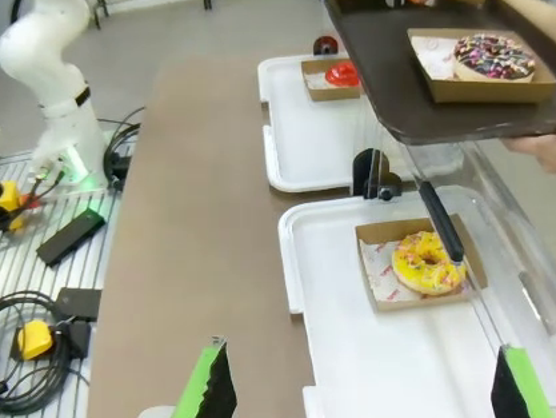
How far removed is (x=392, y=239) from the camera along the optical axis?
637mm

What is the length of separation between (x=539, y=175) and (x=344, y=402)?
1966 mm

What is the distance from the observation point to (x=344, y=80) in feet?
3.07

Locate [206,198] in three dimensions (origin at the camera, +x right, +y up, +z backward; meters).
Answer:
(-0.113, 0.017, -0.755)

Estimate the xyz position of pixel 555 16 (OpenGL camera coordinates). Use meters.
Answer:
(0.456, 0.329, -0.675)

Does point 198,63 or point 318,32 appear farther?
point 318,32

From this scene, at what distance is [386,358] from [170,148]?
1.811 ft

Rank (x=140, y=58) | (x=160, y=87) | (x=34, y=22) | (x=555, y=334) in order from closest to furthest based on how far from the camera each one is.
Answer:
(x=555, y=334) → (x=34, y=22) → (x=160, y=87) → (x=140, y=58)

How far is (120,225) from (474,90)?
541mm

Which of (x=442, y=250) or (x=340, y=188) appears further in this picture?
(x=340, y=188)

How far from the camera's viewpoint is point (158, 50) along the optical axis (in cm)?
332.9

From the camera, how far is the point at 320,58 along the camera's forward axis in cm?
102.3

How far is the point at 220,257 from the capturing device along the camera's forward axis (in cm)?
66.1

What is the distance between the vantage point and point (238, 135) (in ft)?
2.87

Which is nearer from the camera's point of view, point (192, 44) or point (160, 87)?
point (160, 87)

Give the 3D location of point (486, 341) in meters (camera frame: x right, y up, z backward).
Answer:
(0.239, -0.154, -0.512)

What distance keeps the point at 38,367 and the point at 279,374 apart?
1.454 feet

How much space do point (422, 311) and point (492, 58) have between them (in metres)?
0.31

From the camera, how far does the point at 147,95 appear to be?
9.267ft

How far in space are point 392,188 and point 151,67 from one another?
9.225ft

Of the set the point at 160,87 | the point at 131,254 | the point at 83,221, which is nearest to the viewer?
the point at 131,254

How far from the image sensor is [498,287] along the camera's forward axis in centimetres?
55.1

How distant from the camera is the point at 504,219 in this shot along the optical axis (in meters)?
0.61
